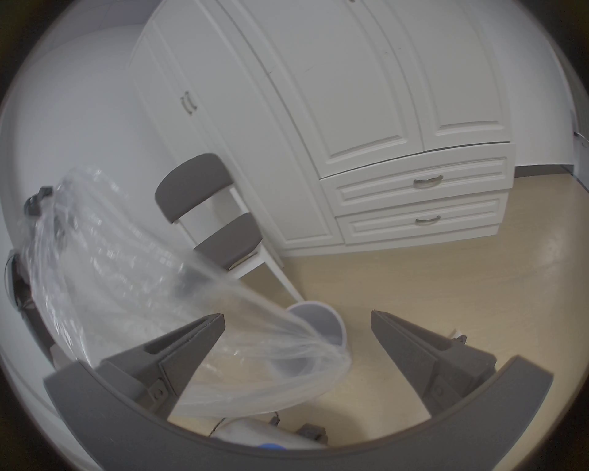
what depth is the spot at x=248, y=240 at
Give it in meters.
0.478 meters
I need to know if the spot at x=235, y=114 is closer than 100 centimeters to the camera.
yes
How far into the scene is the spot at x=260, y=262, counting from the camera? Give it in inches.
20.4 inches
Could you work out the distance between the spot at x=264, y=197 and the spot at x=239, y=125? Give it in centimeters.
35.3 centimeters
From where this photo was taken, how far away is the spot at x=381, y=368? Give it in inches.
14.9 inches
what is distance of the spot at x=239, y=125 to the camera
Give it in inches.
21.9 inches
